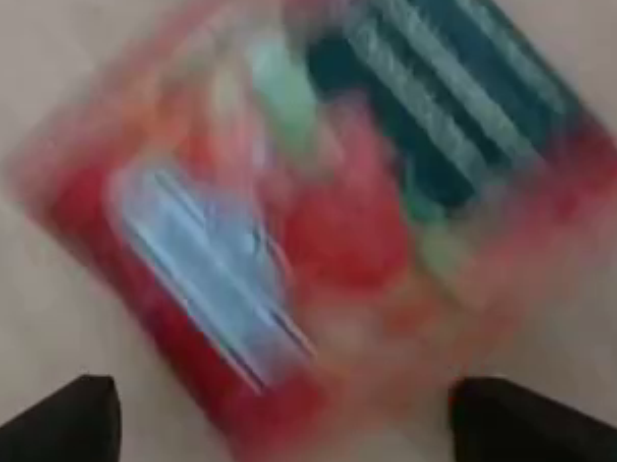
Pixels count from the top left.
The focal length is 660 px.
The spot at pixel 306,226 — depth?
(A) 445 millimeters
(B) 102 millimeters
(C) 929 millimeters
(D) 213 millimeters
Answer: B
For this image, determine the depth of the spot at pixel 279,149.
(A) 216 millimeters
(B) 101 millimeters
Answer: B
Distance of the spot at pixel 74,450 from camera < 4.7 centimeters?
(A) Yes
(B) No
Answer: B
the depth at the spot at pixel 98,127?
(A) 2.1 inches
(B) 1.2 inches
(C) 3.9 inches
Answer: C
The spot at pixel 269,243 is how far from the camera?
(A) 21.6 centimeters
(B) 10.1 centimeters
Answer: B
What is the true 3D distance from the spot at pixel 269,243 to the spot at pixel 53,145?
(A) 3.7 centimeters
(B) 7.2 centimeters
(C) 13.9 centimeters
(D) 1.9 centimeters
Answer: A
